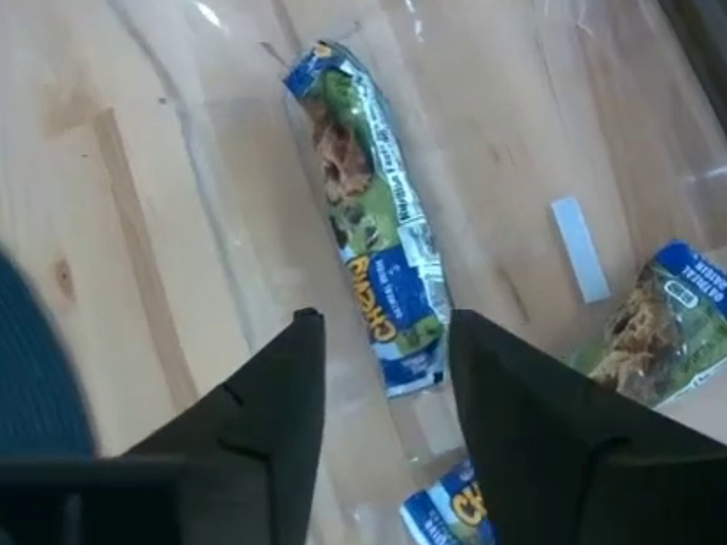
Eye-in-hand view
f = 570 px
I'm wondering whether the blue-and-green bar near (366, 255) is less wide than 3 inches. Return a boolean.
=> True
Please, the length of the blue-and-green bar near (366, 255)? In inches, please.
=> 5.5 inches.
Checking: how far is the blue-and-green bar near (366, 255) from my camera right now? In inches, please.
=> 8.0 inches.
